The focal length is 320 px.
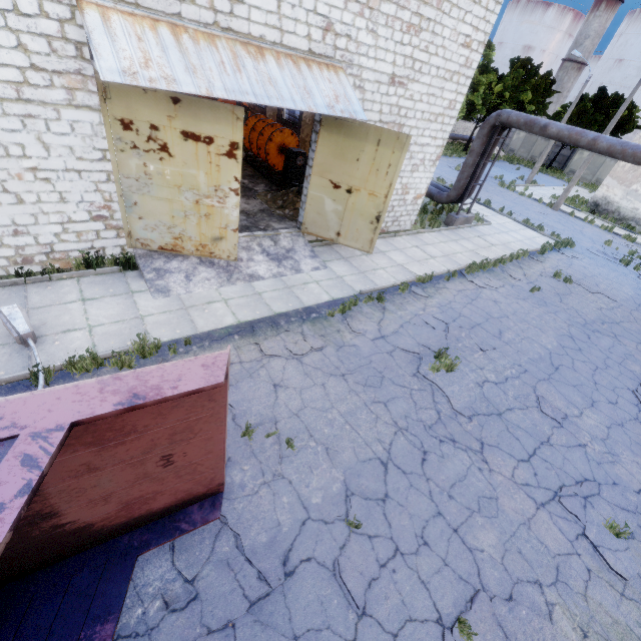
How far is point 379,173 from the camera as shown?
9.98 metres

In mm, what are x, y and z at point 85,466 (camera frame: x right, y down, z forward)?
(-2226, 1381, 3037)

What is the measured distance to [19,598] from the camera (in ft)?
11.8

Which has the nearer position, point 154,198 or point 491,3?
point 154,198

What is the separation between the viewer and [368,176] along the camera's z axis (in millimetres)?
10117

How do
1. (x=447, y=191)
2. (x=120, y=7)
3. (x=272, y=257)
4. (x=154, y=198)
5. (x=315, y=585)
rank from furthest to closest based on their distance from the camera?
(x=447, y=191) → (x=272, y=257) → (x=154, y=198) → (x=120, y=7) → (x=315, y=585)

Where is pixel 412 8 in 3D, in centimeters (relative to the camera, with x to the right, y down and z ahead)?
(260, -886, 910)

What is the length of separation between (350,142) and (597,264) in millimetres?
16089

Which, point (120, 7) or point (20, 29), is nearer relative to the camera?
point (20, 29)

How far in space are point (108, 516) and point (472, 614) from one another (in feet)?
16.1

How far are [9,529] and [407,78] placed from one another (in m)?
13.3

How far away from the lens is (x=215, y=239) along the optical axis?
8.88 metres

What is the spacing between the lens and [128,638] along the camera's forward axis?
3625mm

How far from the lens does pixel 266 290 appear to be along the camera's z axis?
927cm

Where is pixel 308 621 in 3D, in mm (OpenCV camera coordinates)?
(-145, 3797, 4043)

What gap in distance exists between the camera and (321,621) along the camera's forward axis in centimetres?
406

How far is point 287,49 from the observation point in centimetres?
799

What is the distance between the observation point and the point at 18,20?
18.0 ft

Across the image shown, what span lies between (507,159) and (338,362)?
1887 inches

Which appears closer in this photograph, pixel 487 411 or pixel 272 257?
pixel 487 411

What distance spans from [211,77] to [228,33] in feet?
5.44

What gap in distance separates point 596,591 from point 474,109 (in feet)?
135

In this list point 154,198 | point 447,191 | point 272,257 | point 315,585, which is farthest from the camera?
point 447,191
